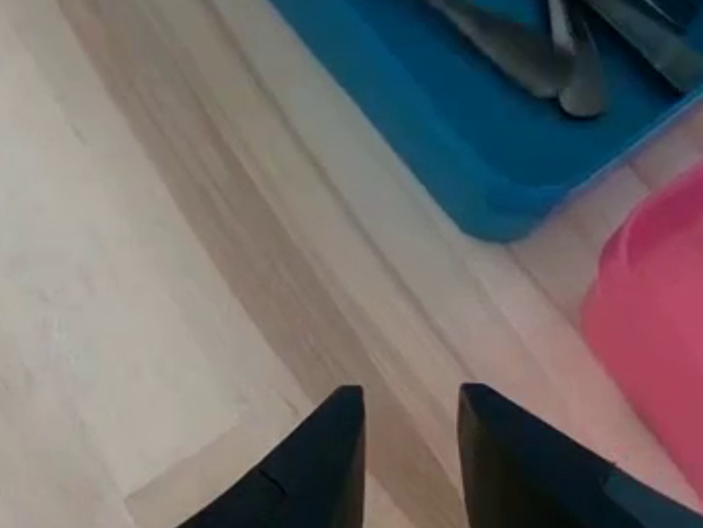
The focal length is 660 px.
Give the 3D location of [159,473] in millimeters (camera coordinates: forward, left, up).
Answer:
(212, 62, -68)

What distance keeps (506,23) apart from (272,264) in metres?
0.129

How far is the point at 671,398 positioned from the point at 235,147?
6.67 inches

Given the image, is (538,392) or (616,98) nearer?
(538,392)

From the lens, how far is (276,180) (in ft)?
0.798

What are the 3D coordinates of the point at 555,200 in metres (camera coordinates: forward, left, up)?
(0.179, -0.055, 0.017)

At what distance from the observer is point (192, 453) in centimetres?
21.4

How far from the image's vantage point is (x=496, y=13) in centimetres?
26.1

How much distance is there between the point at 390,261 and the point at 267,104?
0.077 metres

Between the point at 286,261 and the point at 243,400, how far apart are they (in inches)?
1.97

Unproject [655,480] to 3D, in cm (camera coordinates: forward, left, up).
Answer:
(20.7, -9.7, -6.9)

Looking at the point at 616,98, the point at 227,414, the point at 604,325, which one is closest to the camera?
the point at 604,325

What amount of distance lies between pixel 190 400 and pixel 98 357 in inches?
1.41

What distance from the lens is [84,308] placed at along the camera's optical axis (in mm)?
231

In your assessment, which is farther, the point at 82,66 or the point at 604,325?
the point at 82,66

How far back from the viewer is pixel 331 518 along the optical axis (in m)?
0.063

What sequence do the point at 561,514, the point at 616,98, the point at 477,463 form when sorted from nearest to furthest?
the point at 561,514
the point at 477,463
the point at 616,98

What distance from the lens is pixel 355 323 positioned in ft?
0.740

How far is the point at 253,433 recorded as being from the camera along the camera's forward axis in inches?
8.48

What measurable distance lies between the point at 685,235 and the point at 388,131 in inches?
4.35

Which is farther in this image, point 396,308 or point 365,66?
point 396,308

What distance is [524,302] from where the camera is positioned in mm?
225

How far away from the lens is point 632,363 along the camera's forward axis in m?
0.198
